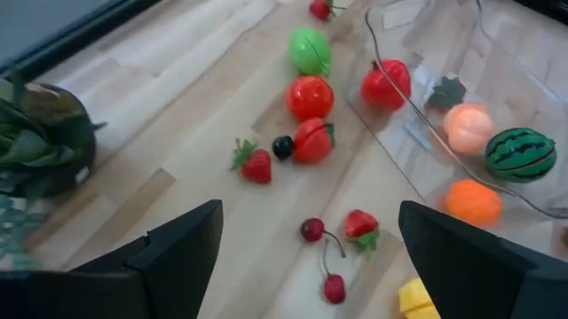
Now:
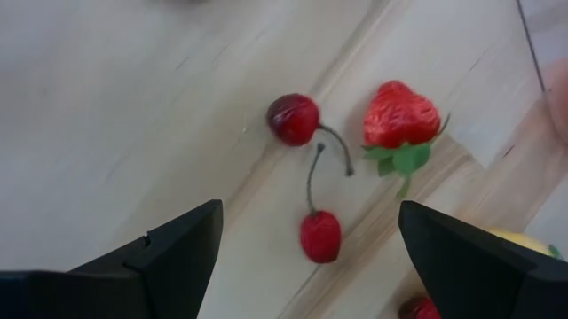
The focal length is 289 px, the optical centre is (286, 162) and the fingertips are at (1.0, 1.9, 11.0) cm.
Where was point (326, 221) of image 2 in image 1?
[337, 279]
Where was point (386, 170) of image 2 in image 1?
[361, 249]
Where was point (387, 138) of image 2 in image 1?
[355, 232]
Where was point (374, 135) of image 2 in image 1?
[350, 231]
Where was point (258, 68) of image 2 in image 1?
[294, 208]
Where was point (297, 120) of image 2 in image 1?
[315, 229]
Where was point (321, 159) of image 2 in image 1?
[328, 248]
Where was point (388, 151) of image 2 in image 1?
[357, 238]
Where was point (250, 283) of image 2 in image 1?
out of view
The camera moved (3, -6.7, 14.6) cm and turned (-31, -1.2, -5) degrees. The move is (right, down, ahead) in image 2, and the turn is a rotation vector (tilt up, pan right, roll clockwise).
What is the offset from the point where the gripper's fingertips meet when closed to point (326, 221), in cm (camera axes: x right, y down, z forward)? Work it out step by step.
Same point in image 1: (337, 279)
Lens distortion: small
With the camera's turn undone = (337, 279) rotated by (31, 1.2, 5) degrees = (337, 121)
Shift in y = 121 − 221 = -100 px
Pixels from centre = 121 − 162 = -41 px
Depth = (focal length × move down − pixels from centre × move ahead) / shift = (289 × (-6.7) − (-41) × 14.6) / (-100) = (-1936.3 − (-598.6)) / (-100) = -1337.7 / (-100) = 13.4 cm
Right of the camera = (x − centre x) × depth / focal length = (326 − 286) × 13.4 / 289 = 1.9 cm
Down from the camera = (y − centre y) × depth / focal length = (221 − 162) × 13.4 / 289 = 2.7 cm
From the fingertips = (right, down, depth) − fingertips = (1.9, 2.7, 13.4) − (1.0, 1.9, 11.0) = (0.9, 0.8, 2.4) cm
Is that point where the fingertips would close? no
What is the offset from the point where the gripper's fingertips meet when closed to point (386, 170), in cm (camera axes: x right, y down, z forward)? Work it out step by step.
Same point in image 1: (361, 249)
Lens distortion: small
With the camera's turn undone = (361, 249) rotated by (31, 1.2, 5) degrees = (365, 95)
Shift in y = 95 − 170 = -75 px
Pixels from centre = 95 − 162 = -67 px
Depth = (focal length × move down − pixels from centre × move ahead) / shift = (289 × (-6.7) − (-67) × 14.6) / (-75) = (-1936.3 − (-978.2)) / (-75) = -958.1 / (-75) = 12.8 cm
Right of the camera = (x − centre x) × depth / focal length = (386 − 286) × 12.8 / 289 = 4.4 cm
Down from the camera = (y − centre y) × depth / focal length = (170 − 162) × 12.8 / 289 = 0.4 cm
From the fingertips = (right, down, depth) − fingertips = (4.4, 0.4, 12.8) − (1.0, 1.9, 11.0) = (3.4, -1.5, 1.8) cm
Is that point where the fingertips would close? no
